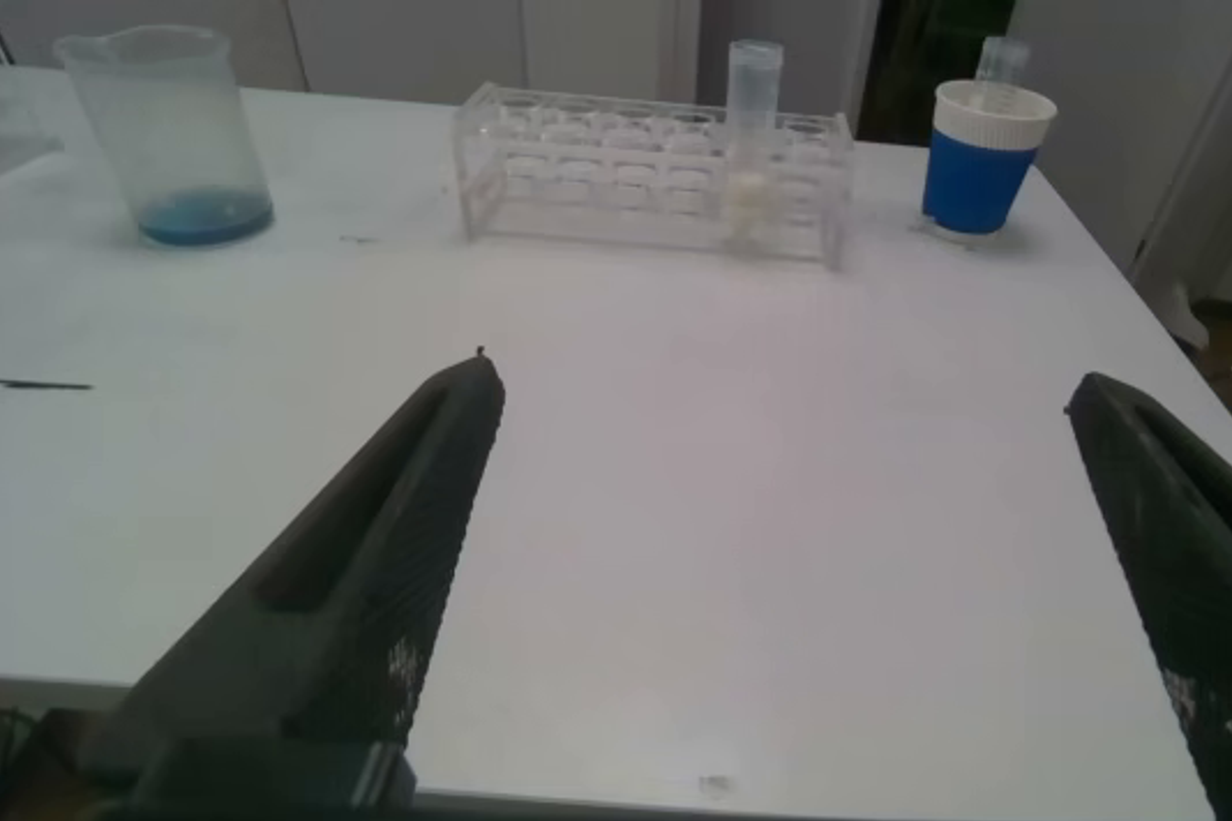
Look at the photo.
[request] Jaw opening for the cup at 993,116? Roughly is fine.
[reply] Around 6 cm
